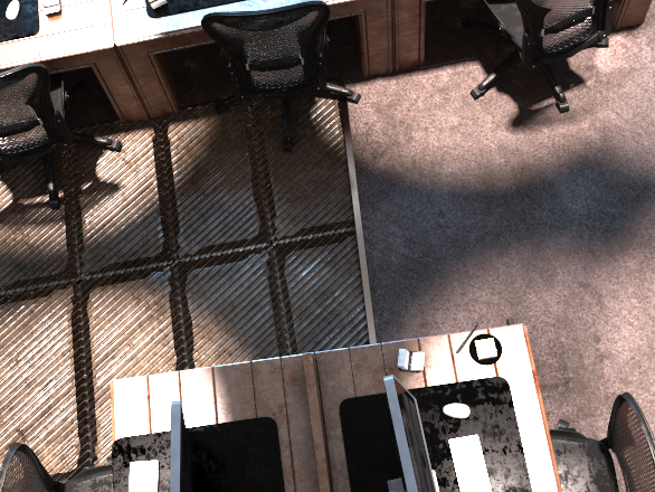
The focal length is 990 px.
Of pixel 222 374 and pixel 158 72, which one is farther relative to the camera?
pixel 158 72

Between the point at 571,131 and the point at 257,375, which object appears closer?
the point at 257,375

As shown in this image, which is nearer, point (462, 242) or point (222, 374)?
point (222, 374)

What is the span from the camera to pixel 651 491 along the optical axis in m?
3.64

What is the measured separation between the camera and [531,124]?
5.25 meters

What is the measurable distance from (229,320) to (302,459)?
3.90 feet

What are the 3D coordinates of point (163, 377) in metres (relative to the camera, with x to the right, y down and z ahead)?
(-0.68, 0.55, 4.13)

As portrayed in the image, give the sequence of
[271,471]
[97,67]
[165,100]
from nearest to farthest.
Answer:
1. [271,471]
2. [97,67]
3. [165,100]

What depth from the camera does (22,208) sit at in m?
5.30

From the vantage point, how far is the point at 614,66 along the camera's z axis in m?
5.34

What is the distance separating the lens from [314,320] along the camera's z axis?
4955 millimetres

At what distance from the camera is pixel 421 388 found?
4028 mm

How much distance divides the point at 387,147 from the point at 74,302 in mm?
1829

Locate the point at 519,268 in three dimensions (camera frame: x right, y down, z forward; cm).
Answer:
(94, 11, 496)

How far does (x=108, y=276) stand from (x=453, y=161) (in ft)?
6.22

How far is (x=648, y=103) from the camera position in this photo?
524 centimetres

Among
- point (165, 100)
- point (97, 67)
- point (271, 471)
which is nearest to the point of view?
point (271, 471)

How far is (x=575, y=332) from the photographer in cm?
482

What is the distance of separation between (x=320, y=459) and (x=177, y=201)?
75.0 inches

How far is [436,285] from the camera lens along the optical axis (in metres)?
4.96

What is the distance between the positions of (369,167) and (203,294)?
1095 millimetres

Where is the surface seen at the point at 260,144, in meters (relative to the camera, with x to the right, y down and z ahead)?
(-0.36, -0.55, 5.34)

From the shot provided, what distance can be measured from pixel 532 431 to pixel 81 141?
2.86m
